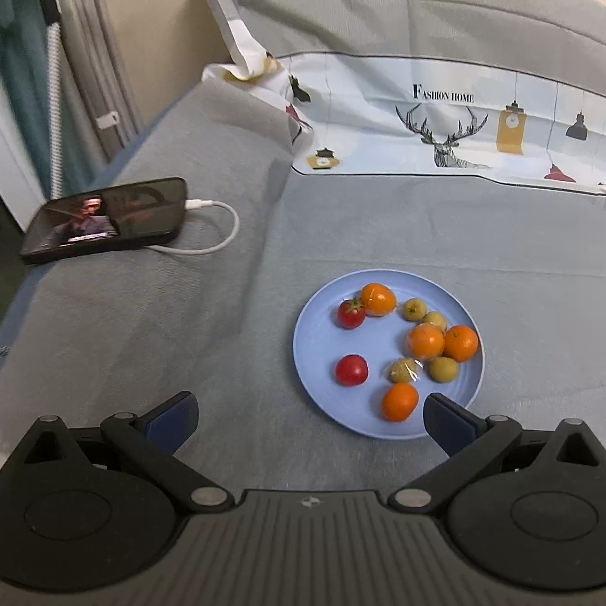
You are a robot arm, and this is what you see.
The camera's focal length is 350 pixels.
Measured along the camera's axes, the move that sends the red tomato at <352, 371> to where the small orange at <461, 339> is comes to 0.110 meters to the right, 0.027 meters up and 0.005 meters forward.
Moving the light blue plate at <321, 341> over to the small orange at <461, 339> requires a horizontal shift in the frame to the right.
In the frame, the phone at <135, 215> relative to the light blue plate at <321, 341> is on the left.
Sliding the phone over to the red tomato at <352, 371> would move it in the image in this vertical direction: down.
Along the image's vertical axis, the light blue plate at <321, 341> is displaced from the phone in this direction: down.
